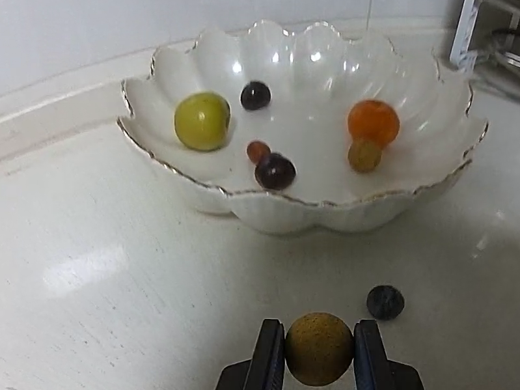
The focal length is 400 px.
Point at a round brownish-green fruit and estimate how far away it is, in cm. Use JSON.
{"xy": [321, 346], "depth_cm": 11.3}
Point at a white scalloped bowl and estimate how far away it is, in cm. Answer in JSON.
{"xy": [317, 73], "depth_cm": 39.4}
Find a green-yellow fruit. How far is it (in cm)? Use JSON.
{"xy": [201, 117], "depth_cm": 29.2}
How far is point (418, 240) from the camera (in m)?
0.285
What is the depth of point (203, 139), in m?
0.301
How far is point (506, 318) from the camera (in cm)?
24.2
